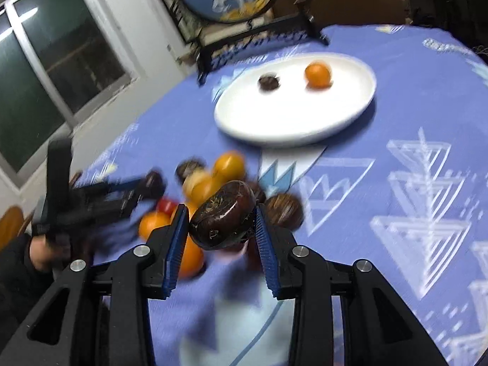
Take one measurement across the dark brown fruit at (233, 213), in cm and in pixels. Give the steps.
Actual size: about 4.2 cm
Edge pixels: (198, 244), (254, 195)
Apparent size = sqrt((254 - 198)^2 + (244 - 195)^2) = 74 px
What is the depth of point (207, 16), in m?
0.54
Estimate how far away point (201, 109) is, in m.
0.46
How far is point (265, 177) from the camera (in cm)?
24.3
